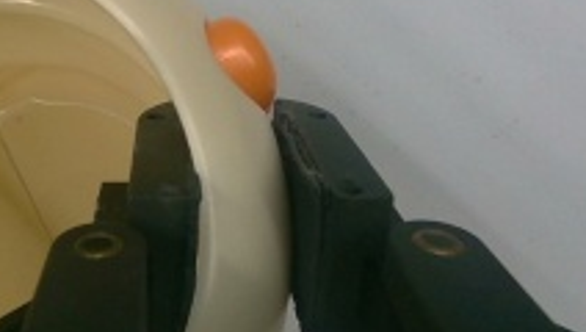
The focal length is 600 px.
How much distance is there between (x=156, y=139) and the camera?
8.8cm

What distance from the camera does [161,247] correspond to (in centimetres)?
7.6

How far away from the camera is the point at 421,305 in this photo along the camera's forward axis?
0.065 m

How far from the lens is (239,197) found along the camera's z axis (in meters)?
0.083

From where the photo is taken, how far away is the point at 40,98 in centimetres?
15.3

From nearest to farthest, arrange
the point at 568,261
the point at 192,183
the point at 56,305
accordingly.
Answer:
the point at 56,305
the point at 192,183
the point at 568,261

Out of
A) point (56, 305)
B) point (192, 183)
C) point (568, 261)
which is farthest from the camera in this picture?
point (568, 261)

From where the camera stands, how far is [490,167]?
184 mm

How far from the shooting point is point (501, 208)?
0.600ft

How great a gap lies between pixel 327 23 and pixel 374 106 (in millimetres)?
28

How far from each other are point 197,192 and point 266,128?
1.8 cm

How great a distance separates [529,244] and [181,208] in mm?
133

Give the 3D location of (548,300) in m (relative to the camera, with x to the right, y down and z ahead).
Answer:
(0.067, 0.036, 0.181)

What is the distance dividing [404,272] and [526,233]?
0.124 m

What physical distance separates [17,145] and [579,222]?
0.514 ft

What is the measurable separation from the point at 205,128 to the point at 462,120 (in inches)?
4.60

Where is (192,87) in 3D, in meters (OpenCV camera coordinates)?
(-0.015, -0.012, 0.086)

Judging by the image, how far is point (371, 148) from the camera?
180mm

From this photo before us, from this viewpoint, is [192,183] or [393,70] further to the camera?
[393,70]

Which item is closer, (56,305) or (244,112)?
(56,305)

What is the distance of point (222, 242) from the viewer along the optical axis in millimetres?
81

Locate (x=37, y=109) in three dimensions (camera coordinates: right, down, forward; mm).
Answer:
(-69, -15, 154)

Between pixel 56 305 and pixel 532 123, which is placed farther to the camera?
pixel 532 123
